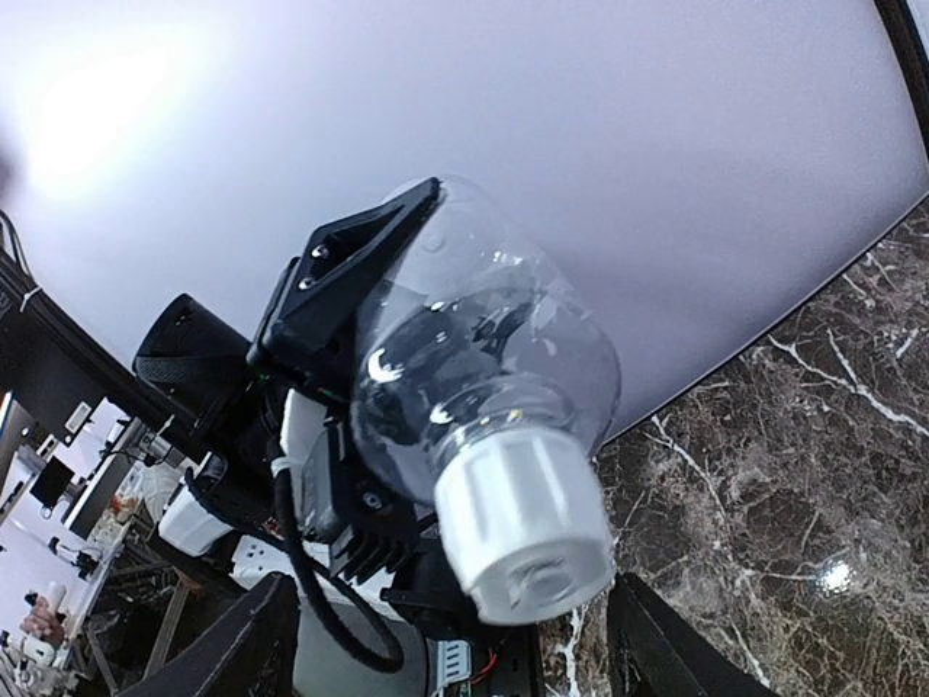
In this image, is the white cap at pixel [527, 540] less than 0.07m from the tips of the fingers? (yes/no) yes
